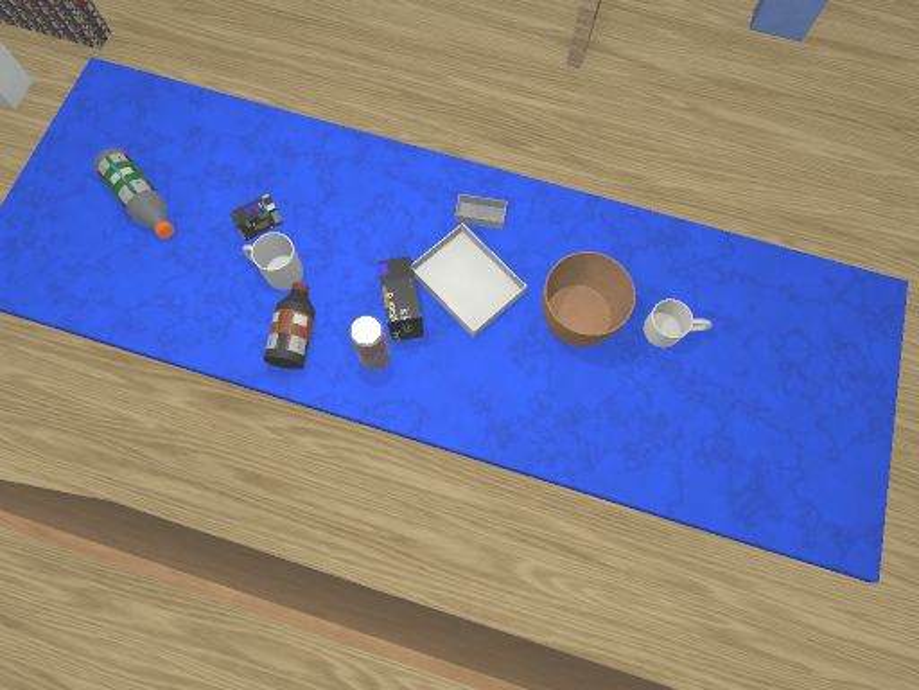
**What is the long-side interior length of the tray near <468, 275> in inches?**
6.5 inches

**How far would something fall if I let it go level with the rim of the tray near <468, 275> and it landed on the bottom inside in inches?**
1.0 inches

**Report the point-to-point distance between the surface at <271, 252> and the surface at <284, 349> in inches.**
8.1 inches

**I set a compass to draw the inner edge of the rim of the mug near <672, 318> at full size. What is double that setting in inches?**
2.6 inches

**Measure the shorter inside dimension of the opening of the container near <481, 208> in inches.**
1.6 inches

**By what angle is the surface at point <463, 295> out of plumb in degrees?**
90 deg

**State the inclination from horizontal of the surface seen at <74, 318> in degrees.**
1 deg

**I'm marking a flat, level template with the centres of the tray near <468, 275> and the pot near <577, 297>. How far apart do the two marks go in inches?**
8.2 inches

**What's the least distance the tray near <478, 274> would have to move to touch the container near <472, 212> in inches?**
0.6 inches

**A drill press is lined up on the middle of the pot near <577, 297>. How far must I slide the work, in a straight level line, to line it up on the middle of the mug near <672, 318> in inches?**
6.0 inches

